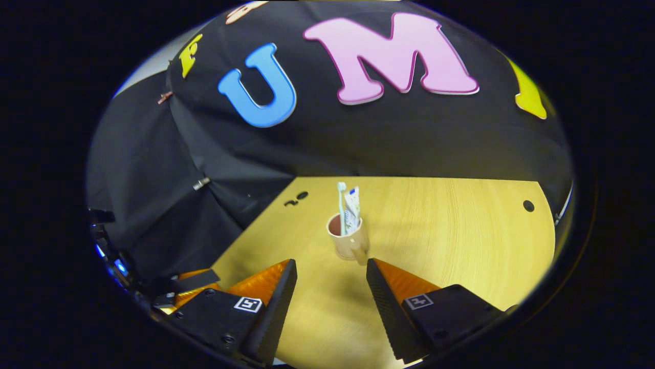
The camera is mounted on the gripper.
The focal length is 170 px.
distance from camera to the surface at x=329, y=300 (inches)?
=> The surface at x=329, y=300 sits about 11.0 in away.
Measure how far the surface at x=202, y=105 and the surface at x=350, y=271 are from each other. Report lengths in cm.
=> Just about 84.8 cm.
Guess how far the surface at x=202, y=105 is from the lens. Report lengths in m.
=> 0.443 m from the camera.
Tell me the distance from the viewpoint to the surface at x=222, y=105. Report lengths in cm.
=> I'd say 45.3 cm.
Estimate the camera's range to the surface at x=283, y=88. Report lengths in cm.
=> That's 37.4 cm.
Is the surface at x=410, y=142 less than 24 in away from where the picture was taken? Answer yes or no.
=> yes
